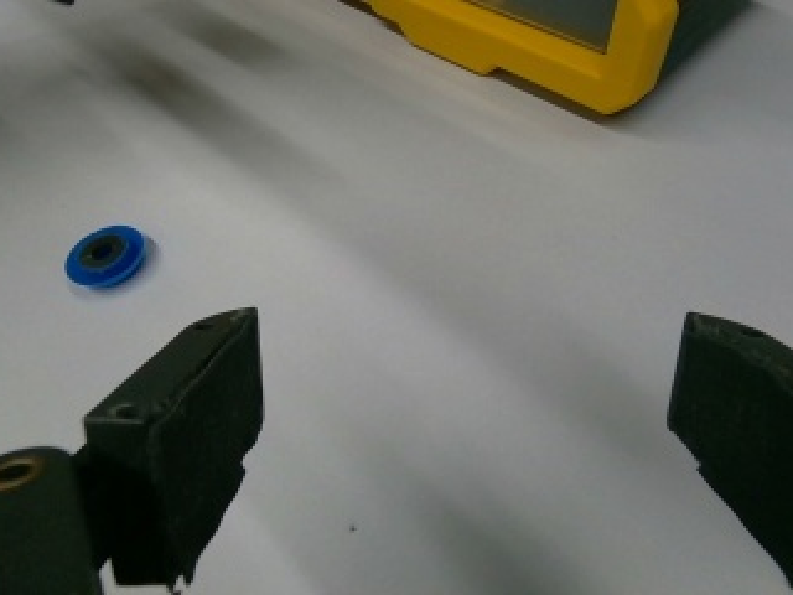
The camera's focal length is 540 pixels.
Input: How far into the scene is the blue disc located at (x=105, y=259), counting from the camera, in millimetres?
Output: 202 mm
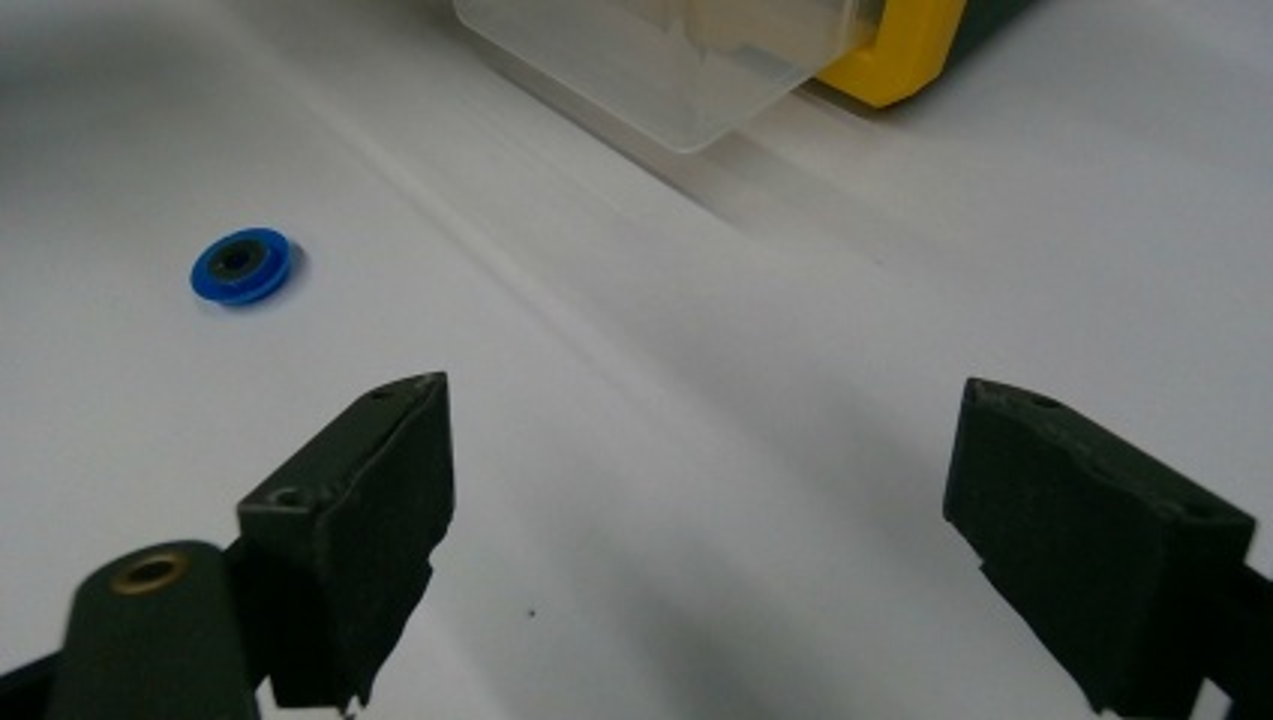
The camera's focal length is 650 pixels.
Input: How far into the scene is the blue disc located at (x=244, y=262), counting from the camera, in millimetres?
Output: 201 mm
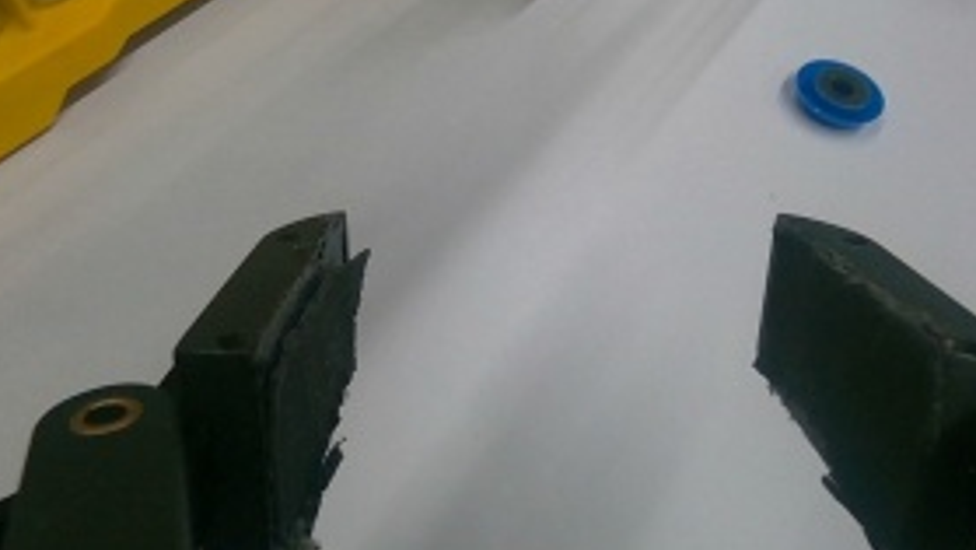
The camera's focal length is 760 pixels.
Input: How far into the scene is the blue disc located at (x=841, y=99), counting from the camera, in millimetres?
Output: 247 mm
